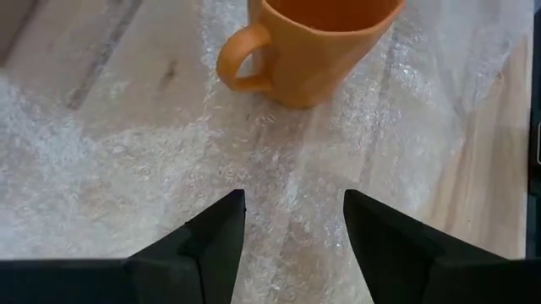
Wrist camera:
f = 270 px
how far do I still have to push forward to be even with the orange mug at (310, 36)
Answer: The orange mug at (310, 36): 5.9 cm.
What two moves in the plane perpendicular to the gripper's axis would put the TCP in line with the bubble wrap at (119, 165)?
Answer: It's 12.2 cm to the left and 2.0 cm down.
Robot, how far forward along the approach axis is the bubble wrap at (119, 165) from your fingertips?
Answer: 8.7 cm along the approach axis.
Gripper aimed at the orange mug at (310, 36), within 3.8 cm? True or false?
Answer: false
